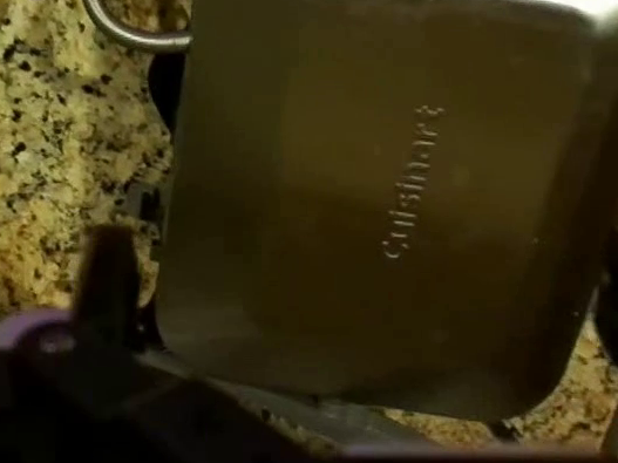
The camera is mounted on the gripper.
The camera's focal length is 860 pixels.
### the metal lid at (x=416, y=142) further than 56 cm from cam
No.

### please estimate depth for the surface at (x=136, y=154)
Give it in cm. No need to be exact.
Approximately 57 cm.

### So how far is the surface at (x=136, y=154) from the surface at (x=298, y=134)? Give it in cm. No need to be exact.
Approximately 20 cm.

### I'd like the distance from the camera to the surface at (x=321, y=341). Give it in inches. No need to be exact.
Approximately 18 in.

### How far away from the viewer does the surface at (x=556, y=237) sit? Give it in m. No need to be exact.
Approximately 0.43 m.

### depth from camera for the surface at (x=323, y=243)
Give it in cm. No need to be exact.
Approximately 43 cm.

